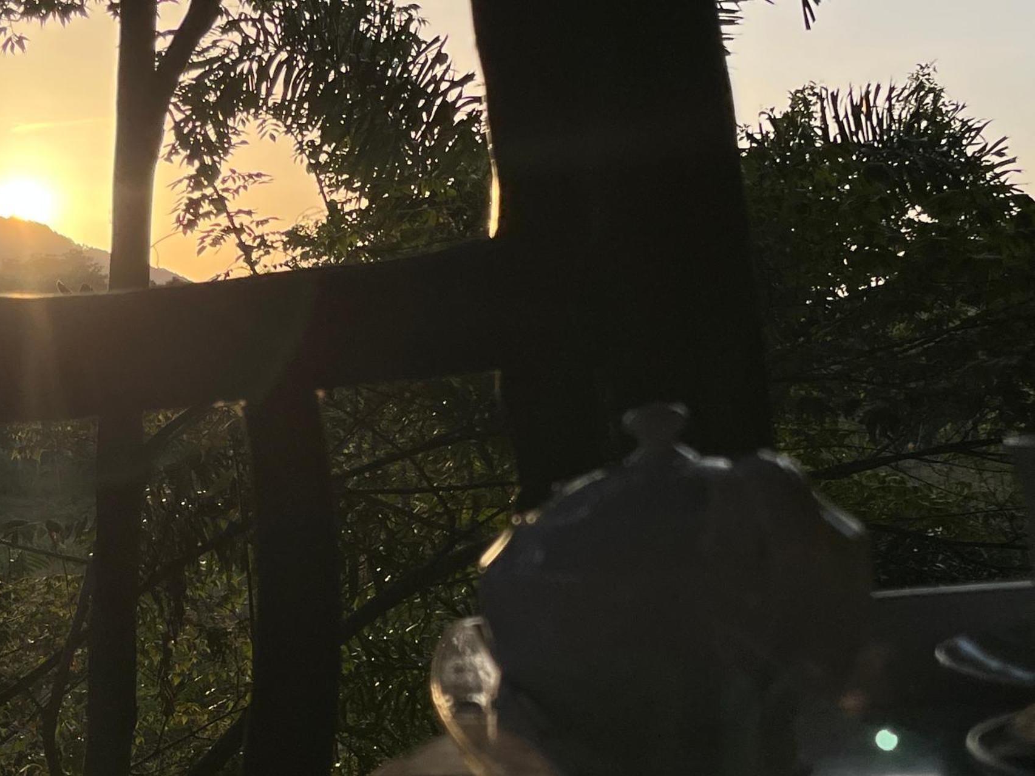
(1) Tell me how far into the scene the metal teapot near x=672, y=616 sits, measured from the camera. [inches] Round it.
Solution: 28 in
